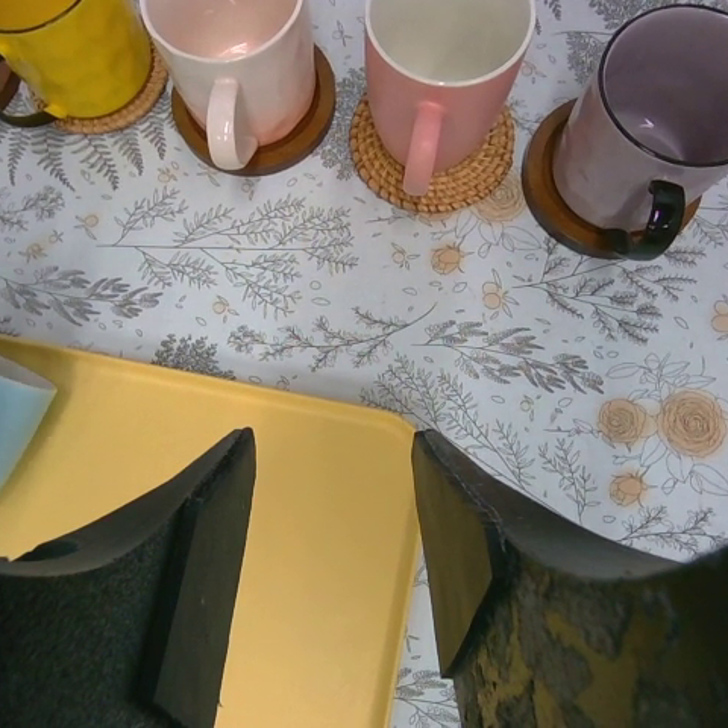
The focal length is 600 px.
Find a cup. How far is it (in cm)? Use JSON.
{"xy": [217, 61], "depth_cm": 29.7}
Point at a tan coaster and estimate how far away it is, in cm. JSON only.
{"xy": [473, 178], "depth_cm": 37.5}
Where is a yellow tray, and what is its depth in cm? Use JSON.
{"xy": [332, 542], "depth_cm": 33.9}
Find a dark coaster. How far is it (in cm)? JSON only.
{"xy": [275, 158], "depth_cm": 37.9}
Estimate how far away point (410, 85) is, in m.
0.281
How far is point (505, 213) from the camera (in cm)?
37.6
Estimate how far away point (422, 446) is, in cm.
13.8
